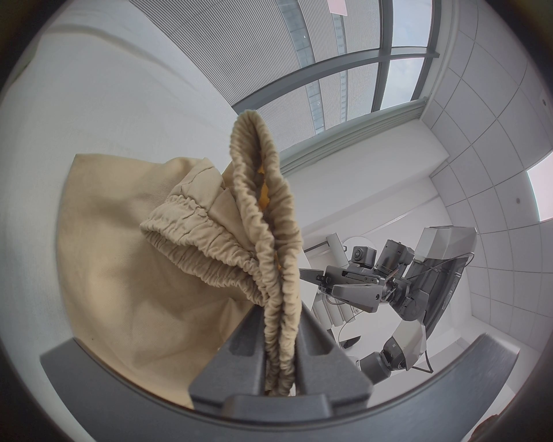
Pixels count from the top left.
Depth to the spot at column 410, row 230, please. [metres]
~2.004 m
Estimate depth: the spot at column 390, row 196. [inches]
~84.2 in
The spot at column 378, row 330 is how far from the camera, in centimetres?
~204.9 cm
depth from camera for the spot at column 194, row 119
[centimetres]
~35.4 cm
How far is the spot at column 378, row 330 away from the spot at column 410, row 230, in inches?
~76.0 in
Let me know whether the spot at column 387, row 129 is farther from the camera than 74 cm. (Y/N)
Y
